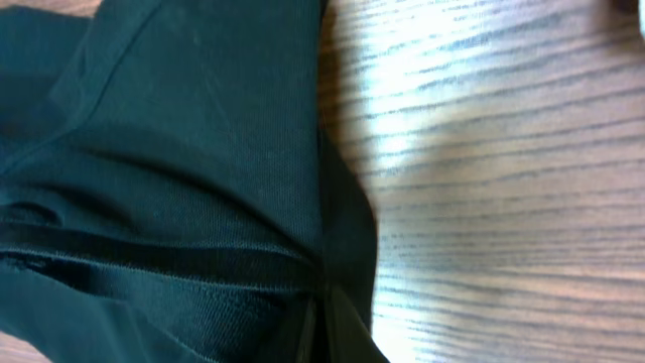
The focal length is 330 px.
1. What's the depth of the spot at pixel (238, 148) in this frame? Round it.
7 inches.
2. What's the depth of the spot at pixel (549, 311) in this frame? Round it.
6 inches.
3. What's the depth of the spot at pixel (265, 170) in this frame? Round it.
7 inches.
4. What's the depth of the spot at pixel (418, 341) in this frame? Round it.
7 inches.
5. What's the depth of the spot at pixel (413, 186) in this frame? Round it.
7 inches.
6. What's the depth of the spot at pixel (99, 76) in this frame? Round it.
8 inches.
